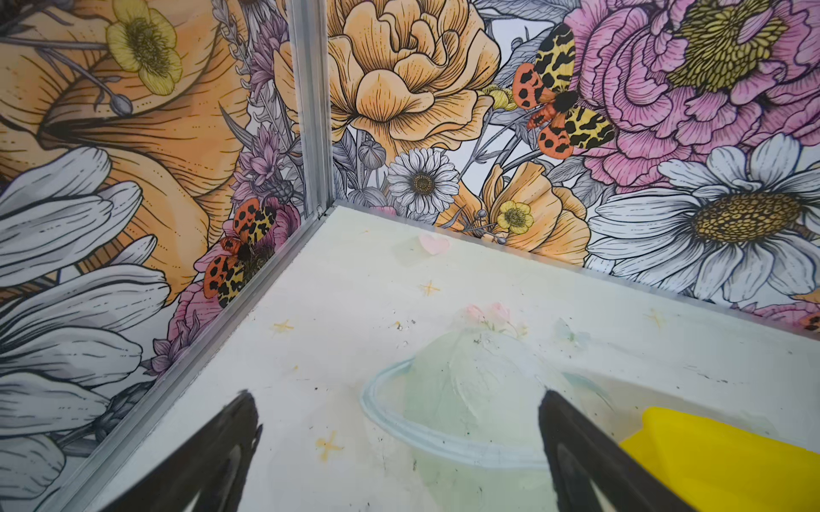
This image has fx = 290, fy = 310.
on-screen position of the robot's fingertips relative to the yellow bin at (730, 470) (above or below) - above
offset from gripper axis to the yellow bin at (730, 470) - right 28.4 centimetres and down 18.3 centimetres
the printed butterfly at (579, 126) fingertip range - 43.6 centimetres
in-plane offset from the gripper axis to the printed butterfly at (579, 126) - right 24.8 centimetres and up 5.0 centimetres
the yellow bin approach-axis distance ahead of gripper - 7.6 centimetres
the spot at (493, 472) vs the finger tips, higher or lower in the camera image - lower
